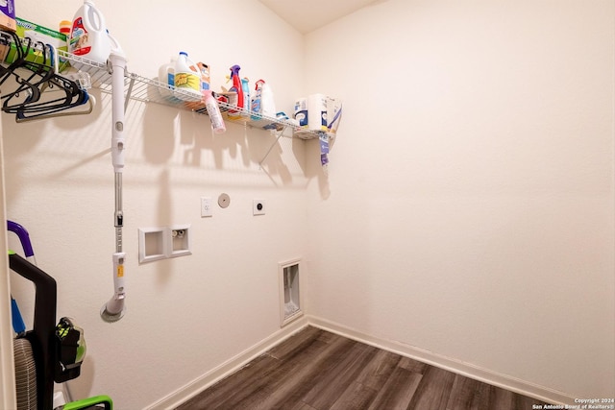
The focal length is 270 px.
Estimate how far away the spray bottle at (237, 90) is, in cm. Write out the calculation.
Endpoints: (233, 65), (240, 111)
Actual size ≈ 26.4 cm
Apparent size = √((240 − 233)² + (111 − 65)²) = 47 px
Depth = focal length × actual size / apparent size = 270 × 26.4 / 47 = 151.7 cm
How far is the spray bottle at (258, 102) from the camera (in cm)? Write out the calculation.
Endpoints: (260, 79), (255, 120)
Actual size ≈ 25.3 cm
Apparent size = √((260 − 255)² + (120 − 79)²) = 41 px
Depth = focal length × actual size / apparent size = 270 × 25.3 / 41 = 166.6 cm
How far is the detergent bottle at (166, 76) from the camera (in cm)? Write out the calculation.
Endpoints: (169, 60), (167, 95)
Actual size ≈ 16.9 cm
Apparent size = √((169 − 167)² + (95 − 60)²) = 35 px
Depth = focal length × actual size / apparent size = 270 × 16.9 / 35 = 130.4 cm
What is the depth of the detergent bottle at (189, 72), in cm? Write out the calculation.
Endpoints: (188, 53), (189, 100)
Actual size ≈ 21.7 cm
Apparent size = √((189 − 188)² + (100 − 53)²) = 47 px
Depth = focal length × actual size / apparent size = 270 × 21.7 / 47 = 124.7 cm
